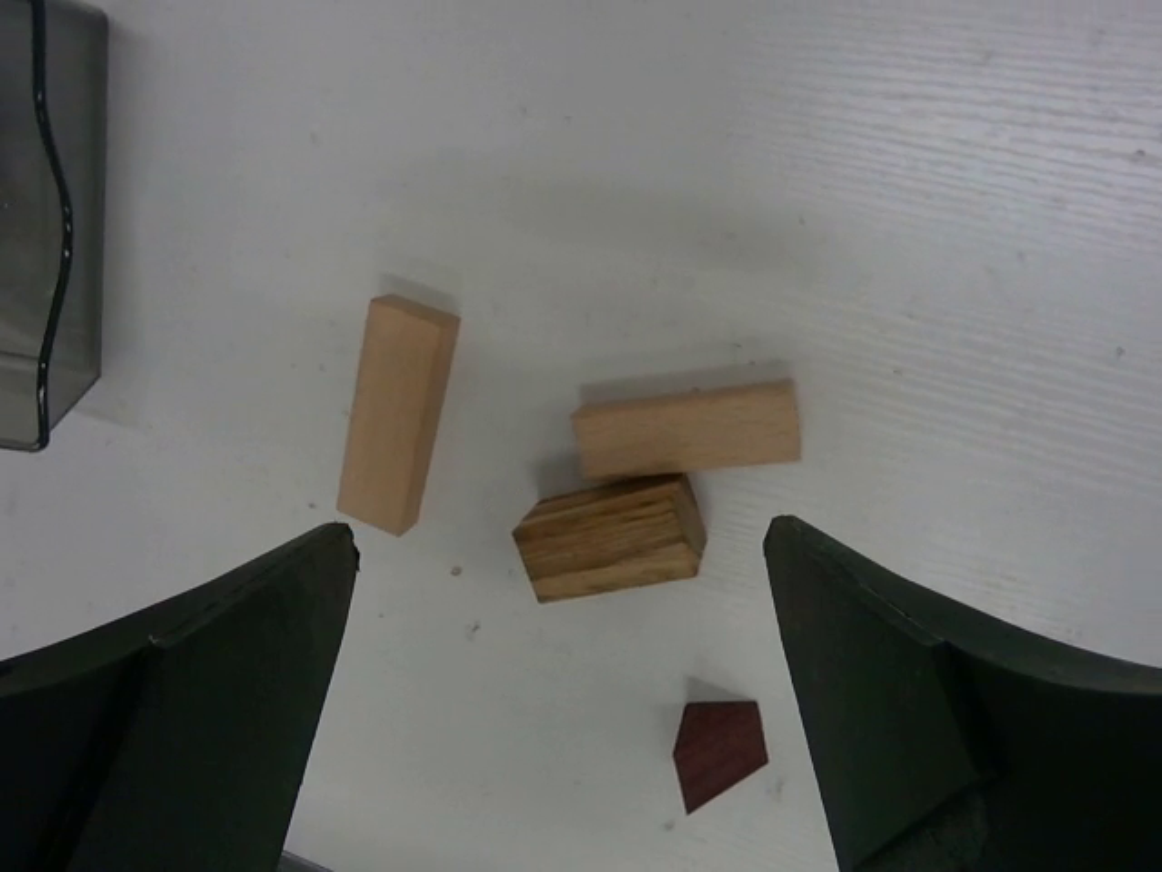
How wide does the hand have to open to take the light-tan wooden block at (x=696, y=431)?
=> Roughly 2.5 centimeters.
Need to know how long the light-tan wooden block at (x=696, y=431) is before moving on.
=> I'd put the light-tan wooden block at (x=696, y=431) at 7.3 centimeters.
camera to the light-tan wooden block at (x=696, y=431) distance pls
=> Roughly 23.5 centimeters from the viewpoint.
